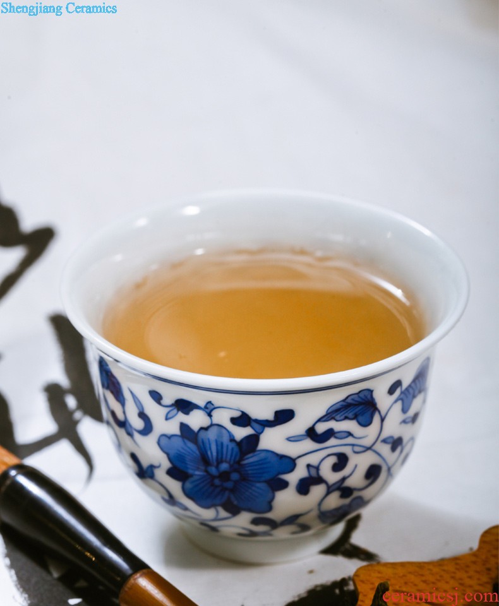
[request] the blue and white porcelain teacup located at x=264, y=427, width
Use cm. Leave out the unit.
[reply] 6.3
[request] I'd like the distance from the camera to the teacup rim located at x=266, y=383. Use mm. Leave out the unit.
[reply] 188
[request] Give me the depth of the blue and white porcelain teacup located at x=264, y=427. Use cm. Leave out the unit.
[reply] 19.5
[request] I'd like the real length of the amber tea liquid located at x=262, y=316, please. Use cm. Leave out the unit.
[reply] 5.8
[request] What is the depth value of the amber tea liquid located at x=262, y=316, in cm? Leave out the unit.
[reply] 22.4
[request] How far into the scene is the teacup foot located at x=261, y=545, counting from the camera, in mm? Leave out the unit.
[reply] 223
